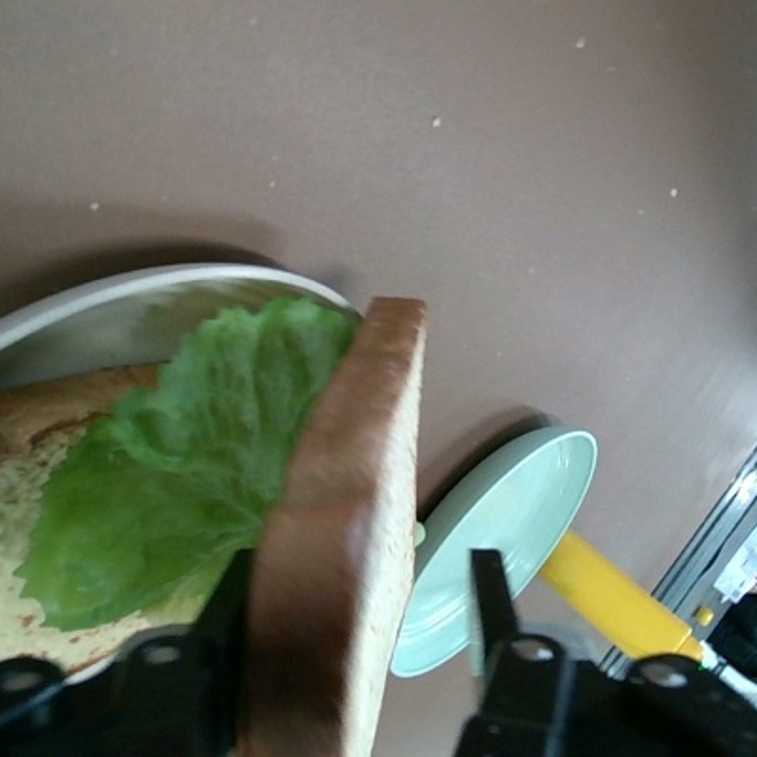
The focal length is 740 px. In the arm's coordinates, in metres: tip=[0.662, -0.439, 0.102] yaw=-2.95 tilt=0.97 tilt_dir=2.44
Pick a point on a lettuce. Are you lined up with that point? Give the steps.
Lettuce: pixel (167, 487)
Spot straight below the gripper: (167, 372)
Error right in the picture ~ -0.020 m
Error up in the picture ~ 0.007 m (as if seen from straight overhead; perspective puts the point's pixel below the landing spot)
Picture right, in the arm's axes = (cos(yaw), sin(yaw)) = (cos(-2.95), sin(-2.95)) = (-0.982, -0.190)
Picture up, in the arm's axes = (-sin(yaw), cos(yaw)) = (0.190, -0.982)
Move = error right * picture right + error up * picture up = -0.020 * (-0.982, -0.190) + 0.007 * (0.190, -0.982) = (0.021, -0.003) m
Target = tip + move = (0.662, -0.439) + (0.021, -0.003) = (0.683, -0.442) m
Distance to move = sqrt(0.021**2 + (-0.003)**2) = 0.021 m
Lined up (within 0.02 m)? 0.021 >= 0.02, so no
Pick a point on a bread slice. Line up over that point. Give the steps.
Bread slice: pixel (330, 585)
Spot straight below the gripper: (167, 372)
Error right in the picture ~ -0.015 m (as if seen from straight overhead; perspective puts the point's pixel right of the landing spot)
Error up in the picture ~ 0.044 m (as if seen from straight overhead; perspective puts the point's pixel below the landing spot)
Picture right, in the arm's axes = (cos(yaw), sin(yaw)) = (cos(-2.95), sin(-2.95)) = (-0.982, -0.190)
Picture up, in the arm's axes = (-sin(yaw), cos(yaw)) = (0.190, -0.982)
Move = error right * picture right + error up * picture up = -0.015 * (-0.982, -0.190) + 0.044 * (0.190, -0.982) = (0.023, -0.040) m
Target = tip + move = (0.662, -0.439) + (0.023, -0.040) = (0.685, -0.479) m
Distance to move = sqrt(0.023**2 + (-0.040)**2) = 0.046 m
Lined up already (within 0.02 m)? 0.046 >= 0.02, so no
